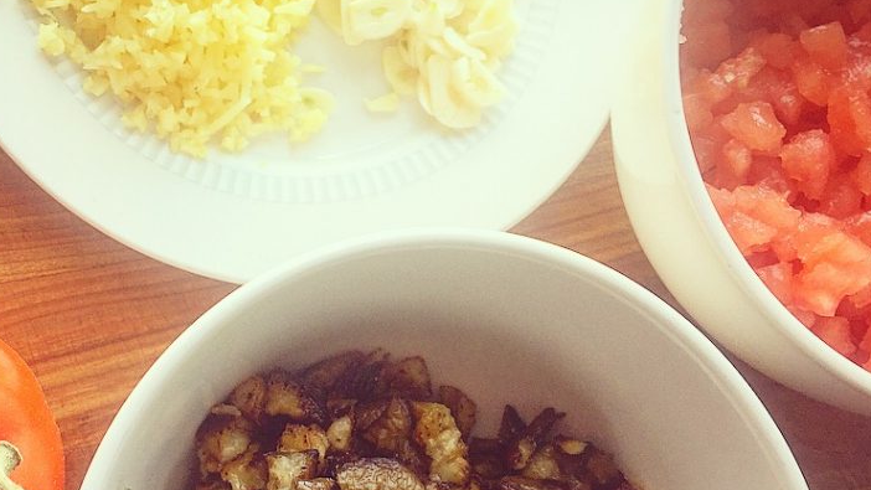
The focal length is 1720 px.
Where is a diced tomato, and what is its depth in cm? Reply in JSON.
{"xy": [834, 273], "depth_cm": 34.2}
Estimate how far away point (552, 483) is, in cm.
35.0
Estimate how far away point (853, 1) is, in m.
0.372
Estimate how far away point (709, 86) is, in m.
0.359
